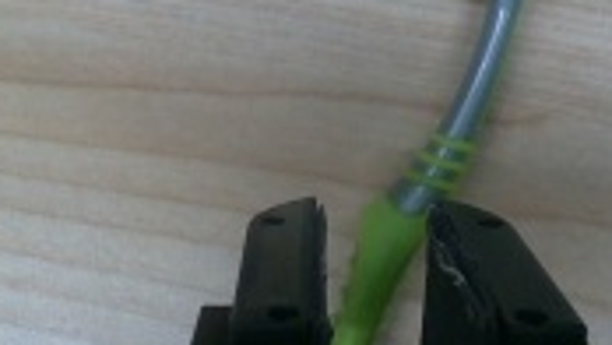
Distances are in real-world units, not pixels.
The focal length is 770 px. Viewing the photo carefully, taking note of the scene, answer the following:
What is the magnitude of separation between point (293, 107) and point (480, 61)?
3.3 cm

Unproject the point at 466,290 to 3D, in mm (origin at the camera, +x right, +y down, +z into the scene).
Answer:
(17, 13, 83)

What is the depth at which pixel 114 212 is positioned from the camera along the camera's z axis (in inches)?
5.45

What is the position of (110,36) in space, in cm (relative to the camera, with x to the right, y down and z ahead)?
(-3.5, -2.4, 14.0)

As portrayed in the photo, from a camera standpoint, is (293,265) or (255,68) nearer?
(293,265)

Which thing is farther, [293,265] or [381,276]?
[381,276]

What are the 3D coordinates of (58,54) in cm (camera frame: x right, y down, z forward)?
(-4.5, -2.1, 14.1)

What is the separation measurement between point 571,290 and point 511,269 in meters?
0.052

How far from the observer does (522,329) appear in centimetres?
7.3

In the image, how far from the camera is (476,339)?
3.05 inches

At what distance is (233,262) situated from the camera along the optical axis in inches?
5.34

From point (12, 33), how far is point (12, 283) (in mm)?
46

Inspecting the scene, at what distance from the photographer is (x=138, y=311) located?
137 mm

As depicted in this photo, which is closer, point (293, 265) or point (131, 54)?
point (293, 265)

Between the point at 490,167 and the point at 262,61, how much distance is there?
0.044 meters

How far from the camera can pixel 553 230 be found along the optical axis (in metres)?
0.130

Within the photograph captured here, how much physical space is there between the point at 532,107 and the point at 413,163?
24mm

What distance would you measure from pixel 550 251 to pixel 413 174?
1.11 inches

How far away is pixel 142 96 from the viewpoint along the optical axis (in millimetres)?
139

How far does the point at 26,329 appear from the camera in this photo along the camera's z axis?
0.456 ft

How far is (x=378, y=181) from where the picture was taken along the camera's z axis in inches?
5.28
